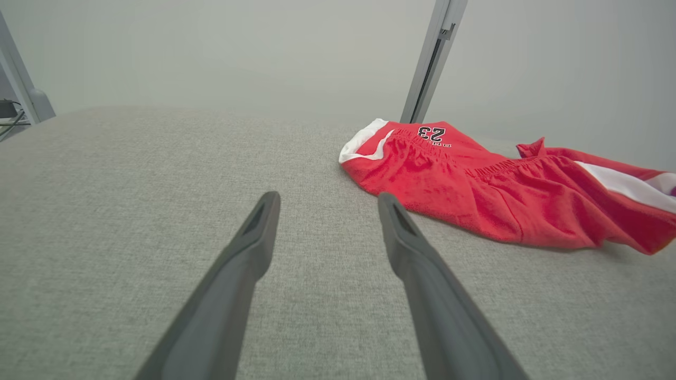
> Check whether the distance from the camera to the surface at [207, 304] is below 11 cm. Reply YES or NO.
YES
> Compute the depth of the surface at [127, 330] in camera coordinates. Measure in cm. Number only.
13
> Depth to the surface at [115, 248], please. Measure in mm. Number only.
168
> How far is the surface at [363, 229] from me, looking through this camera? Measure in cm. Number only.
21
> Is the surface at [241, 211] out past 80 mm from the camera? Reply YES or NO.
YES
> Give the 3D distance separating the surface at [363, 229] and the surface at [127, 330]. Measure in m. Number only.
0.16
